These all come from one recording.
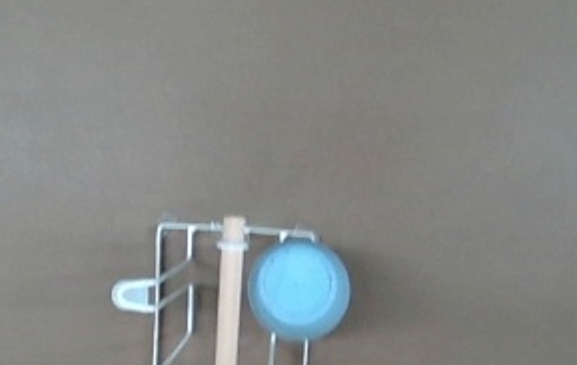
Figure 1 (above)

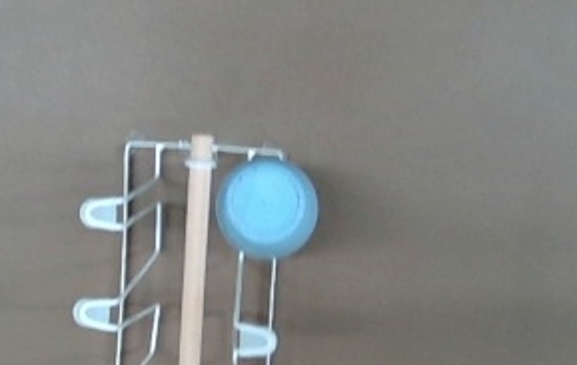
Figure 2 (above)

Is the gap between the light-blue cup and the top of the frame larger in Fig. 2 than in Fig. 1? no
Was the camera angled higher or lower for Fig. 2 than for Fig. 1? lower
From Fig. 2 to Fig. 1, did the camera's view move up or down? up
